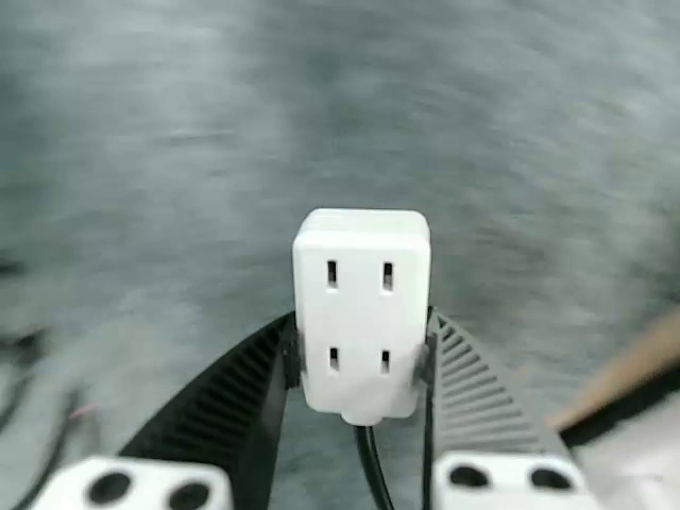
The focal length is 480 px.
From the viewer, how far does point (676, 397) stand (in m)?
0.135

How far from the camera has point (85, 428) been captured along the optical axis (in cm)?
19.2

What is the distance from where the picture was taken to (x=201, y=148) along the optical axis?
5.53 inches

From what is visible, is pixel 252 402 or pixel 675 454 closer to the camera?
pixel 252 402

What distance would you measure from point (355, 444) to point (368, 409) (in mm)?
47

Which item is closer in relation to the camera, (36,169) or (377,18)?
(377,18)

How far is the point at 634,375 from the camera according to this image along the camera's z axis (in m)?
0.138

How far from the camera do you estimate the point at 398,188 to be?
13.3 cm

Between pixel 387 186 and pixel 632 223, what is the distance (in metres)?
0.064

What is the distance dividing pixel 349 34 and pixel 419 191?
0.145 ft

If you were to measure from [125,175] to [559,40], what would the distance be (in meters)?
0.125

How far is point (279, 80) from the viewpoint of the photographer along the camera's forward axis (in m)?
0.128

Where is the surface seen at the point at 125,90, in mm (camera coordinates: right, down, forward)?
(-61, -47, 139)

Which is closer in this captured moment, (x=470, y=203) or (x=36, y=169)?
(x=470, y=203)

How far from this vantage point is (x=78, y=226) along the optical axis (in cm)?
15.9

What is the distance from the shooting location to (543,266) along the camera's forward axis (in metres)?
0.132

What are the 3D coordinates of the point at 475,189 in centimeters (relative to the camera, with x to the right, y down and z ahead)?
(3.6, -1.8, 12.9)

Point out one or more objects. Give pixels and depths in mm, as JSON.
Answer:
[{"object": "white outlet socket", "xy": [361, 282], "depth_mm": 108}]
